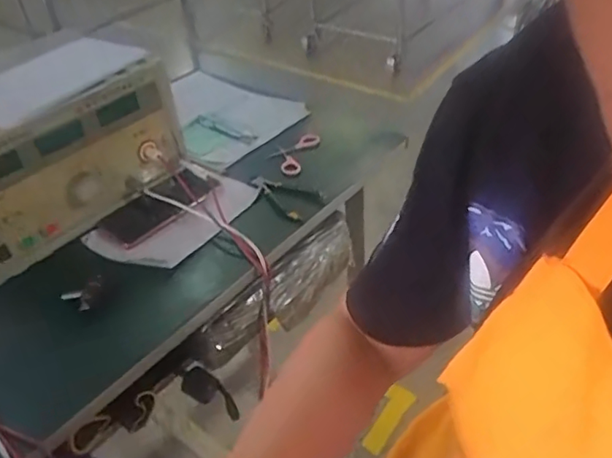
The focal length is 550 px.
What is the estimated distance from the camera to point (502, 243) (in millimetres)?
260

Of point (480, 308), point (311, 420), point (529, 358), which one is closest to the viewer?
point (529, 358)

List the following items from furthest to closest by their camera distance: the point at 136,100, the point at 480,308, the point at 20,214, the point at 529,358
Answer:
the point at 136,100
the point at 20,214
the point at 480,308
the point at 529,358

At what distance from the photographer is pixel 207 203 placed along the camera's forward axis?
2.514 ft

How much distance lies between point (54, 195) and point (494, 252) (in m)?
0.614

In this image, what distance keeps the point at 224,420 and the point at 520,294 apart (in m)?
1.106

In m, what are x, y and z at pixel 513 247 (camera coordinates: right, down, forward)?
(0.097, 0.009, 0.256)

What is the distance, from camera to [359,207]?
0.928 meters

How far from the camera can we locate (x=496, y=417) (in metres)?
0.266

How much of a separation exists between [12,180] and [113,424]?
339 millimetres

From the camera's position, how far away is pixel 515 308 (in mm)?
241

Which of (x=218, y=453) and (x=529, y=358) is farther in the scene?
(x=218, y=453)

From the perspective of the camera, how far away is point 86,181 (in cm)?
73.5

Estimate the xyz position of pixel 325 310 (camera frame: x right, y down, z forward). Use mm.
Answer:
(30, 128, 866)

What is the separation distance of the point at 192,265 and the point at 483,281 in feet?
1.525

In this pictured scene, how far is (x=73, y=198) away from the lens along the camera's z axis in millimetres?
734

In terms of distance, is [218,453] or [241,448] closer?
[241,448]

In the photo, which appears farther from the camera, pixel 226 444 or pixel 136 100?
pixel 226 444

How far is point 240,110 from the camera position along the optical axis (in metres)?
1.002

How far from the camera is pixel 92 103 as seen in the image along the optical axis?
72.4 cm

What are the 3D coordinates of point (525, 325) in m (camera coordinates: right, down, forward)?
(0.095, 0.042, 0.237)

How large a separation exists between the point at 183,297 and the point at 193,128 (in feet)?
1.373

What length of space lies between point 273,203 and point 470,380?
52.3cm
